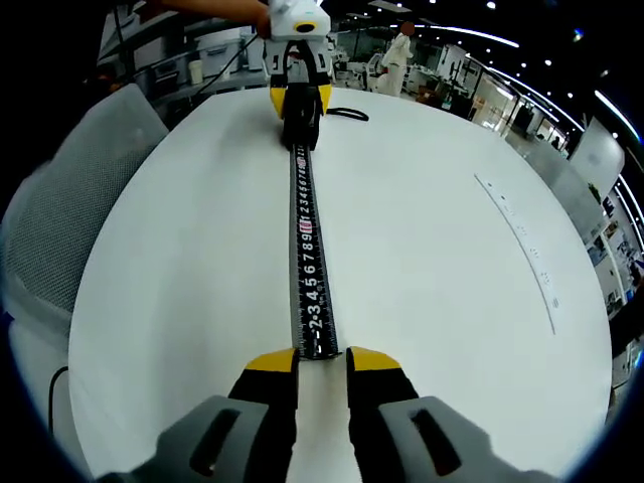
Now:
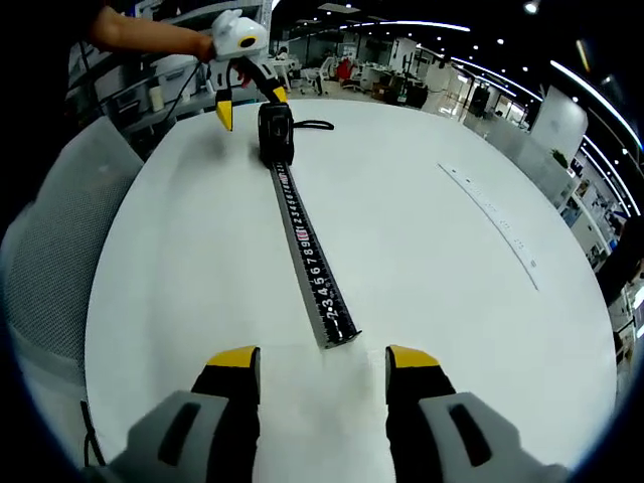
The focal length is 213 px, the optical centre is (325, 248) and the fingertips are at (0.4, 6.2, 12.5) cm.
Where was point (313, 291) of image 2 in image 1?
[300, 293]
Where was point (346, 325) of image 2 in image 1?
[328, 341]
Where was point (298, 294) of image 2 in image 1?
[286, 292]
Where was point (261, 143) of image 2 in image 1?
[284, 122]
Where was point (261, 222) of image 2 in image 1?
[267, 207]
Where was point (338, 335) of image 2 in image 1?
[316, 350]
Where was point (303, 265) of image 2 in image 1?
[297, 261]
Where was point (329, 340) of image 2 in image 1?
[303, 354]
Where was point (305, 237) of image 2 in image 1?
[308, 230]
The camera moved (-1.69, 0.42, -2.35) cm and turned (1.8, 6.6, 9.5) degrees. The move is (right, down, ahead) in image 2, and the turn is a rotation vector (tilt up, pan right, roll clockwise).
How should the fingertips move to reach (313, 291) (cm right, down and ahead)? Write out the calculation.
Same point in image 1: (300, 293)
Lens distortion: small
Without the rotation = (300, 293) rotated by (-1.8, -6.6, -9.5) degrees = (283, 307)
Disparity in x = 283 - 313 = -30 px
Pixels from centre = 283 - 325 = -42 px
Depth = (focal length * move right - pixels from centre * move ahead) / disparity = (213 * (-1.69) - (-42) * (-2.35)) / (-30) = (-359.97 - 98.7) / (-30) = -458.67 / (-30) = 15.3 cm
Right of the camera = (x - centre x) * depth / focal length = (313 - 325) * 15.3 / 213 = -0.9 cm
Down from the camera = (y - centre y) * depth / focal length = (291 - 248) * 15.3 / 213 = 3.1 cm
From the fingertips = (right, down, depth) - fingertips = (-0.9, 3.1, 15.3) - (0.4, 6.2, 12.5) = (-1.3, -3.1, 2.8) cm
Would the fingertips close on that exact spot? no
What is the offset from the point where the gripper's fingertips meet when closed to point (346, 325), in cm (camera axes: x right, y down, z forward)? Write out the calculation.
Same point in image 1: (328, 341)
Lens distortion: small
Without the rotation = (328, 341) rotated by (-1.8, -6.6, -9.5) degrees = (320, 349)
Disparity in x = 320 - 346 = -26 px
Pixels from centre = 320 - 325 = -5 px
Depth = (focal length * move right - pixels from centre * move ahead) / disparity = (213 * (-1.69) - (-5) * (-2.35)) / (-26) = (-359.97 - 11.75) / (-26) = -371.72 / (-26) = 14.3 cm
Right of the camera ≈ 1.4 cm
Down from the camera ≈ 5.4 cm
From the fingertips = (right, down, depth) - fingertips = (1.4, 5.4, 14.3) - (0.4, 6.2, 12.5) = (1.0, -0.8, 1.8) cm
Would the fingertips close on that exact spot? no
